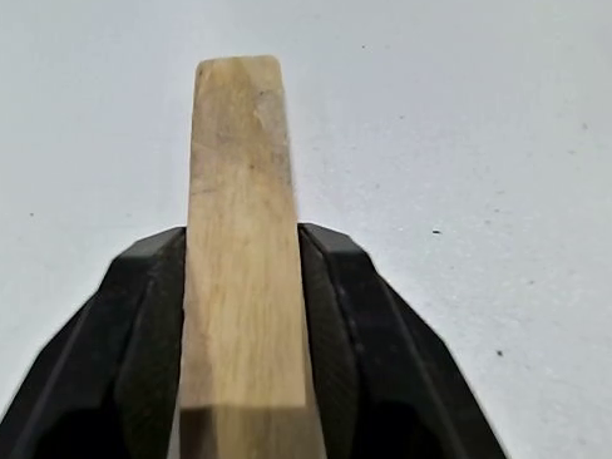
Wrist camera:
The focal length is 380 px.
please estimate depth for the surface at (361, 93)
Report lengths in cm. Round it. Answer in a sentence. The z-distance from the camera to the surface at (361, 93) is 12 cm.
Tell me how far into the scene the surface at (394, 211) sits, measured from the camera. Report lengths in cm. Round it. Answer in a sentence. The surface at (394, 211) lies at roughly 11 cm from the camera.
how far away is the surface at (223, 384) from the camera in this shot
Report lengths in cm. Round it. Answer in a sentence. In camera coordinates, the surface at (223, 384) has a depth of 8 cm.
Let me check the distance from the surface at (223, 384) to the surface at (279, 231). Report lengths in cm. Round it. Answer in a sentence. The vector from the surface at (223, 384) to the surface at (279, 231) has a length of 4 cm.
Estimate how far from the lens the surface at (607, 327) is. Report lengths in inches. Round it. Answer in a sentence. The distance from the camera to the surface at (607, 327) is 4 in.
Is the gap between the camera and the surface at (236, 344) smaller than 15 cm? Yes
